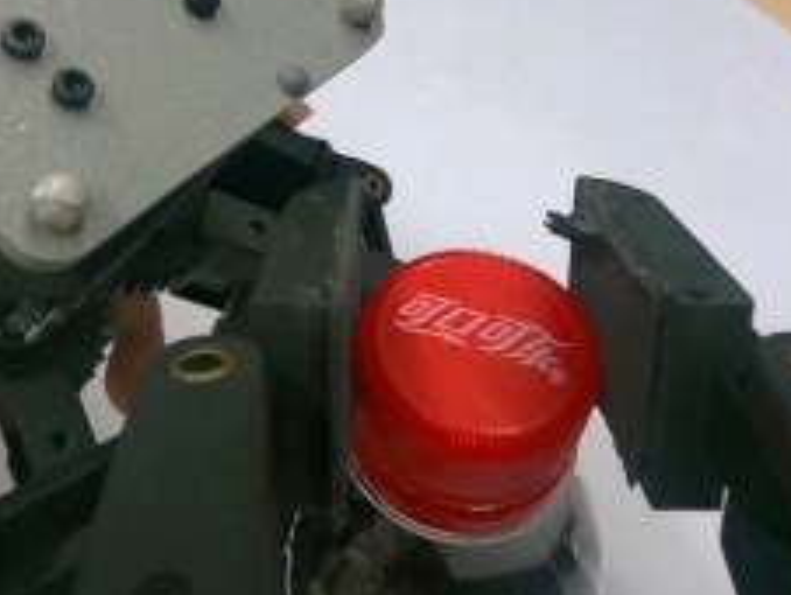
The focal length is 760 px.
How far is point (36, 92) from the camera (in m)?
0.069
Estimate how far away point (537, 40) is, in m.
0.476
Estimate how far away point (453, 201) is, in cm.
37.8
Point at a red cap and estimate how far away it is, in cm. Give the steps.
Pixel: (474, 369)
Edges: (477, 253), (477, 537)
Apparent size = 537 - 253 = 284 px
Real size ~ 4.0 cm
Depth = focal length * real size / apparent size = 760 * 4.0 / 284 = 10.7 cm
